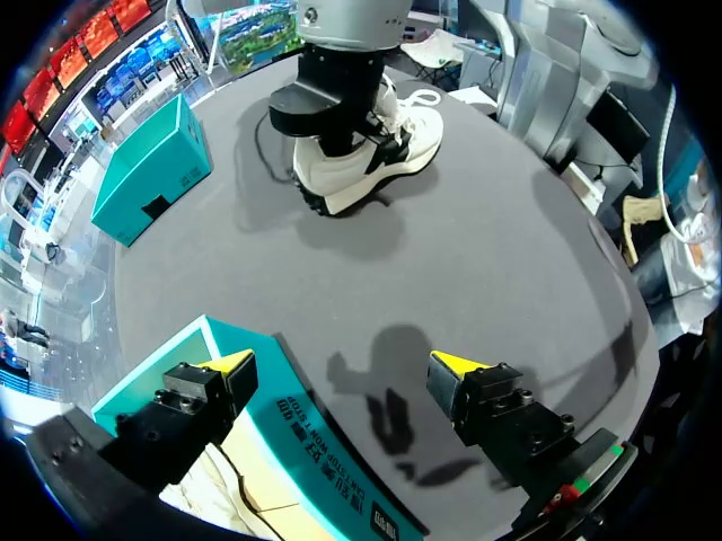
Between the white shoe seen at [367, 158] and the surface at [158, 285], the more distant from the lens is the surface at [158, 285].
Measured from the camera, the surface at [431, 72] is 156.4 centimetres away.
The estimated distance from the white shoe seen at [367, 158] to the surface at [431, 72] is 222.8 centimetres.
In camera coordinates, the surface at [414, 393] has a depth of 24.7 centimetres.
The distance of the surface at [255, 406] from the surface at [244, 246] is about 26.3 centimetres.
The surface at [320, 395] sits 25.7 centimetres from the camera.
